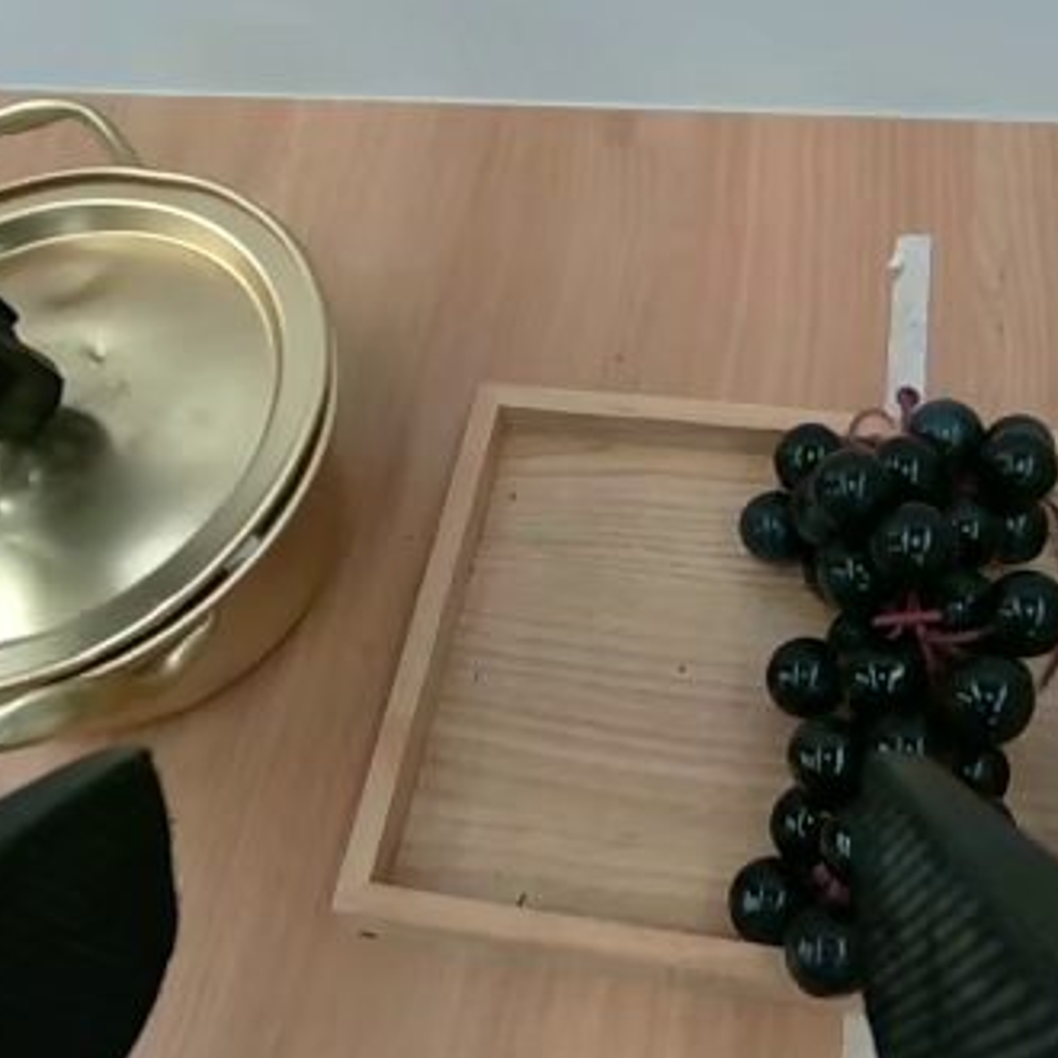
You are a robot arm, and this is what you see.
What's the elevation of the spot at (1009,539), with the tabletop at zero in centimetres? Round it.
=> 4 cm.
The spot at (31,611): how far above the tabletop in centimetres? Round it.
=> 7 cm.
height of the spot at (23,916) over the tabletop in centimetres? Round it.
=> 24 cm.
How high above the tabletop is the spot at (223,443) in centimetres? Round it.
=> 7 cm.
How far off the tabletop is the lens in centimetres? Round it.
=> 33 cm.
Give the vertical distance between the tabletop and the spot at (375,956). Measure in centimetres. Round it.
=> 0 cm.
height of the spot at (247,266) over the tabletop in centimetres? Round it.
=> 7 cm.
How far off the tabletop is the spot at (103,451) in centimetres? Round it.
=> 7 cm.
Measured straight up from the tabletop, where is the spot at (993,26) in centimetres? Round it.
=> 4 cm.
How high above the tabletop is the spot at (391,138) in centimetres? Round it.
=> 0 cm.
